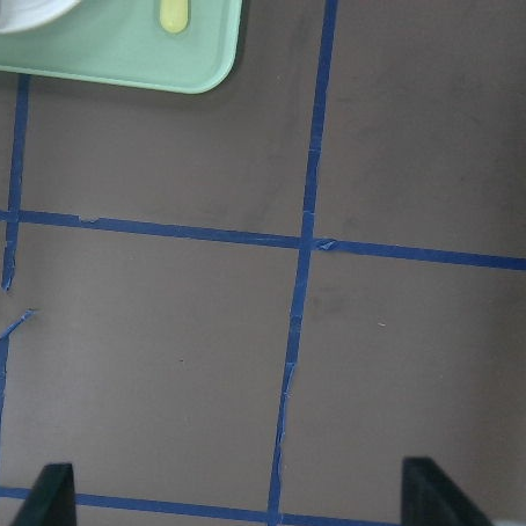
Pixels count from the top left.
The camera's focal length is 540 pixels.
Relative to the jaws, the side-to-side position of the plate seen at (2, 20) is 16.9 cm left.
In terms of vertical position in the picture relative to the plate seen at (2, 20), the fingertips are further down.
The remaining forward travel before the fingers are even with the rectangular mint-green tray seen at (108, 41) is 29.7 cm.
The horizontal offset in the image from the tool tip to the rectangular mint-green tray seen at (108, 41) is 8.4 cm left.
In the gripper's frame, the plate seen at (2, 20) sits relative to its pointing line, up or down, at 23.7 cm up.
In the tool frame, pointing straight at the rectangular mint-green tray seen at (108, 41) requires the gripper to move up.
